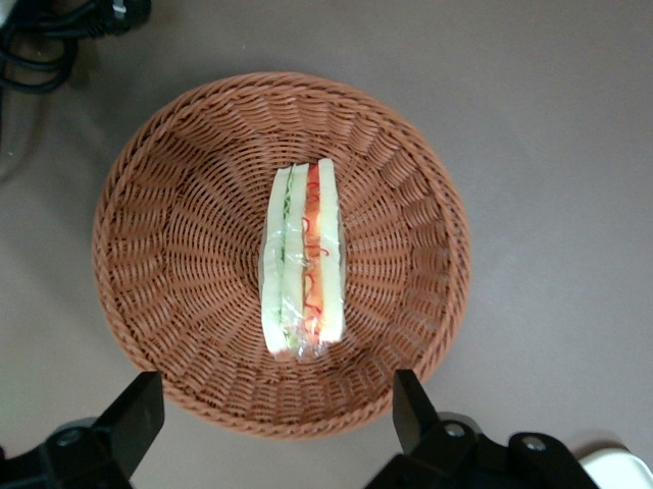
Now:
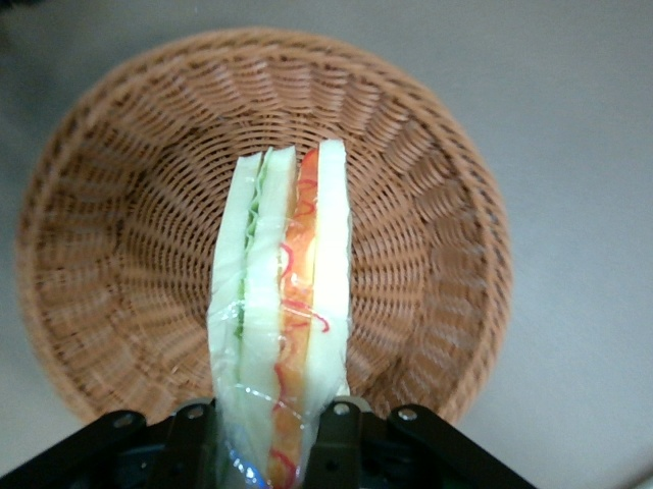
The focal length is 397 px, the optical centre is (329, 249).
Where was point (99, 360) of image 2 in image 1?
[145, 313]
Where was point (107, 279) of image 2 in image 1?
[156, 251]
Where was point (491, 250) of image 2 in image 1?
[455, 254]
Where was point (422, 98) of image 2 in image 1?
[410, 134]
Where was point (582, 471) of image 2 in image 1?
hidden
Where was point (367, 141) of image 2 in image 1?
[369, 160]
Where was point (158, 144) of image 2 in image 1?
[206, 149]
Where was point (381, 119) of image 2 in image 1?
[379, 146]
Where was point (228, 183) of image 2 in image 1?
[258, 184]
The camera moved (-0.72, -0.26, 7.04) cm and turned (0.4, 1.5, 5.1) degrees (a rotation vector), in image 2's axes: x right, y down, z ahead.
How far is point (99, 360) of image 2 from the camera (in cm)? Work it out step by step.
Match in image 1: (145, 313)
Lens distortion: small
Corrected for the turn = (145, 313) rotated by (-0.4, -1.5, -5.1) degrees = (139, 333)
Shift in x = 139 − 99 = 40 px
Pixels from centre = 139 − 329 = -190 px
Depth = (focal length × move right − pixels from centre × move ahead) ÷ shift = (397 × (-0.72) − (-190) × 7.04) ÷ 40 = (-285.84 − (-1337.6)) ÷ 40 = 1051.76 ÷ 40 = 26.3 cm
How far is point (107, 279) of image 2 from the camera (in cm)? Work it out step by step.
Match in image 1: (156, 251)
Lens distortion: small
Corrected for the turn = (156, 251) rotated by (-0.4, -1.5, -5.1) degrees = (144, 270)
Shift in x = 144 − 107 = 37 px
Pixels from centre = 144 − 329 = -185 px
Depth = (focal length × move right − pixels from centre × move ahead) ÷ shift = (397 × (-0.72) − (-185) × 7.04) ÷ 37 = (-285.84 − (-1302.4)) ÷ 37 = 1016.56 ÷ 37 = 27.5 cm
